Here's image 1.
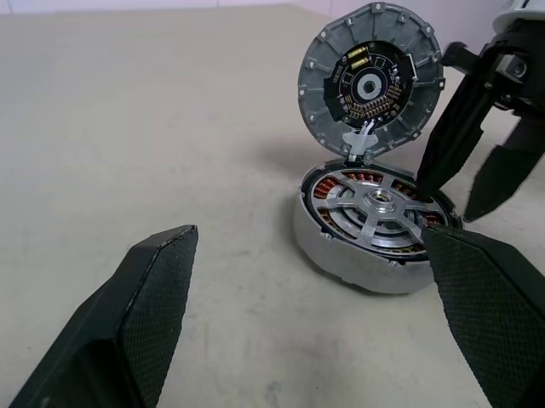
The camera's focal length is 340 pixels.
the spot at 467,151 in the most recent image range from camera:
7.5 inches
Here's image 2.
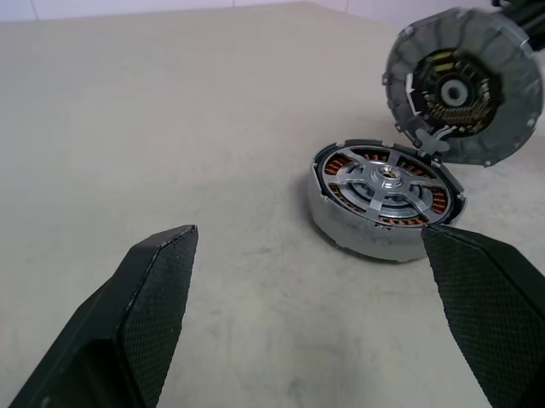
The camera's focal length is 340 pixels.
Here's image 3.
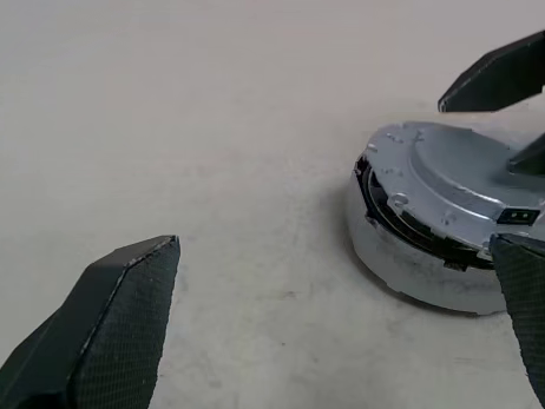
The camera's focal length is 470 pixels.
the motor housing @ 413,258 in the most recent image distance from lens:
6.7 inches
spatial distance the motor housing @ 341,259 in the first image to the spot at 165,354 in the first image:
4.5 inches
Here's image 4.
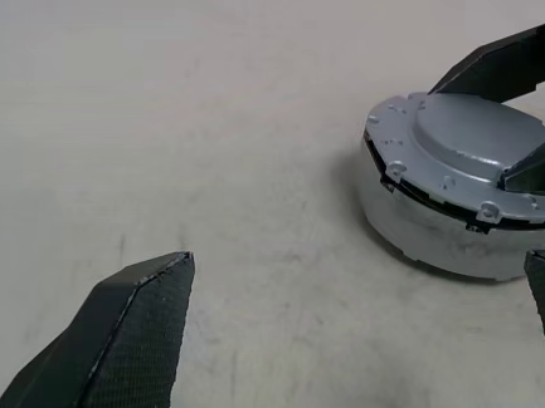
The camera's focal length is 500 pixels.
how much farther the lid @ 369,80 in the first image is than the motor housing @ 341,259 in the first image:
1.1 inches
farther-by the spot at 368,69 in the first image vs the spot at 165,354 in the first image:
4.8 inches
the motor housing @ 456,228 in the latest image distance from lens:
6.4 inches
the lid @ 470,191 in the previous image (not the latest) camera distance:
6.6 inches
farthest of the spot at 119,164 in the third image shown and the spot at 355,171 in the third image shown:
The spot at 119,164 in the third image shown
